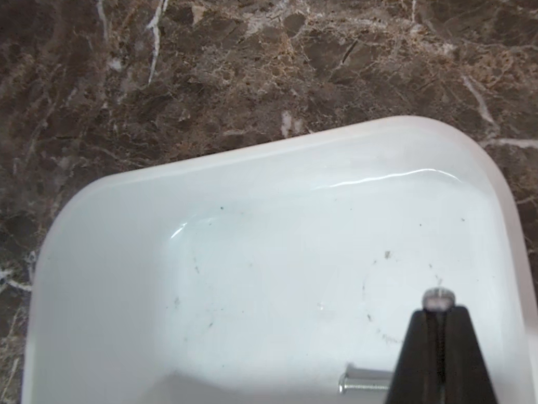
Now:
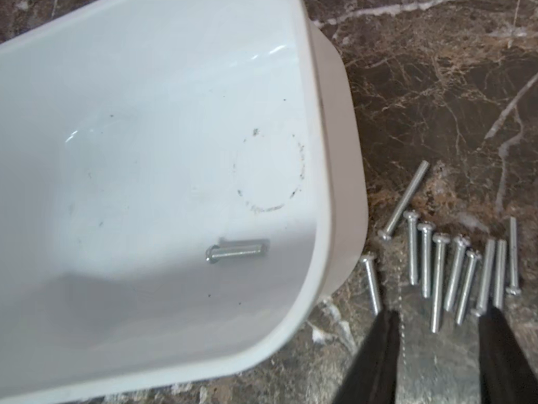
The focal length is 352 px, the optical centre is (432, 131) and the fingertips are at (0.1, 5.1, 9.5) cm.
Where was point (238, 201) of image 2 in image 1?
[367, 326]
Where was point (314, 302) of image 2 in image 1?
out of view
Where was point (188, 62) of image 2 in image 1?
[319, 175]
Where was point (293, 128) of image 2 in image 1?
[431, 259]
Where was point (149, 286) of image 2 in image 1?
[268, 403]
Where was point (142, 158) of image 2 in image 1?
[258, 261]
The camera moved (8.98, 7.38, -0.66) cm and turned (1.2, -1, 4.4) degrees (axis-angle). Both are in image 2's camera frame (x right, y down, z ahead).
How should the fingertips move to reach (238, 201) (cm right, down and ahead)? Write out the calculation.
Match in image 1: (367, 326)
Lens distortion: small
With the camera's turn undone = (367, 326) rotated by (-1.2, 1, -4.4) degrees = (388, 339)
Disparity in x = 388 − 238 = 150 px
Pixels from centre = 388 − 432 = -44 px
Depth = (focal length × move right − pixels from centre × move ahead) / disparity = (352 × 8.98 − (-44) × (-0.66)) / 150 = (3160.96 − 29.04) / 150 = 3131.92 / 150 = 20.9 cm
Right of the camera ≈ -11.6 cm
Down from the camera ≈ 3.9 cm
Offset = (right, down, depth) − fingertips = (-11.6, 3.9, 20.9) − (0.1, 5.1, 9.5) = (-11.7, -1.2, 11.4) cm
Would the fingertips close on that exact spot? no
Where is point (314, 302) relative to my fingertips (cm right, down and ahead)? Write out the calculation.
Match in image 1: out of view, so can't triangulate
Estimated depth ≈ 12.2 cm
Right of the camera ≈ -4.1 cm
Down from the camera ≈ 5.5 cm
Offset = (right, down, depth) − fingertips = (-4.1, 5.5, 12.2) − (0.1, 5.1, 9.5) = (-4.2, 0.4, 2.7) cm
Would the fingertips close on that exact spot? no
